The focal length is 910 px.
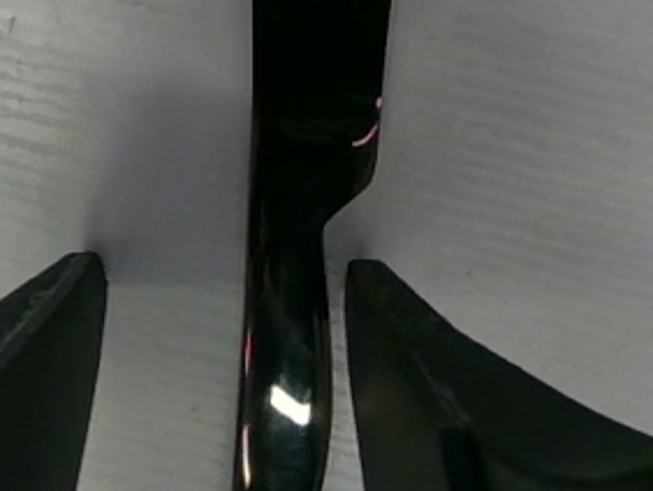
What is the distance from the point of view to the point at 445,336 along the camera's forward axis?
10.8 cm

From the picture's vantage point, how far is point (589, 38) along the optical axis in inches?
5.09

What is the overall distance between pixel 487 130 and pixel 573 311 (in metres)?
0.038

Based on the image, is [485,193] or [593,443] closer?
[593,443]

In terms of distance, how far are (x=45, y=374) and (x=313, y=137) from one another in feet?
0.162

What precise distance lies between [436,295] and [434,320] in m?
0.039

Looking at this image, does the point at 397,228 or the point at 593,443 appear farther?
the point at 397,228

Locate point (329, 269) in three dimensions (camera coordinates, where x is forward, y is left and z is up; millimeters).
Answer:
(149, 0, -4)

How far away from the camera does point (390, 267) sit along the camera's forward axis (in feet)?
0.491

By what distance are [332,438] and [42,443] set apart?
71 mm

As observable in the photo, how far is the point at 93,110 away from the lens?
13.1cm

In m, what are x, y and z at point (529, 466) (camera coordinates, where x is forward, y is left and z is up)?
(0.064, -0.014, -0.015)

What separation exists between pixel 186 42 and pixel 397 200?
0.041 m

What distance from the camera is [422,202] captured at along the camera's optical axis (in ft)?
0.469

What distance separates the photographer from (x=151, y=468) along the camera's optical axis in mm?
172

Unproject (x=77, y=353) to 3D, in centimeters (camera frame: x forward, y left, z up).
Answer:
(13.0, 3.6, -1.5)

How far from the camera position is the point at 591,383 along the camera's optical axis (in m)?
0.165

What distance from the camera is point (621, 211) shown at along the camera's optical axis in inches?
5.72

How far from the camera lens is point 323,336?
15.1cm

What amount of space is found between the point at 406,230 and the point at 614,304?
1.52 inches
